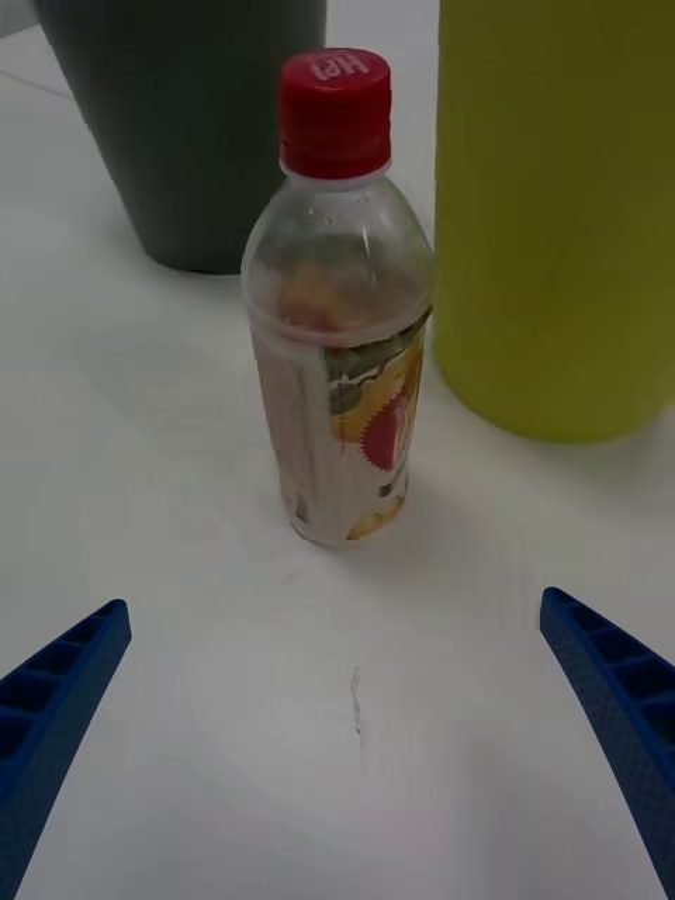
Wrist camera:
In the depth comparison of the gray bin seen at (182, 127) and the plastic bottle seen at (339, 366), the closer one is the plastic bottle.
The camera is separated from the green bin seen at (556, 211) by 21.7 cm.
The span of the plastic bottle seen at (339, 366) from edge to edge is 6.3 cm.
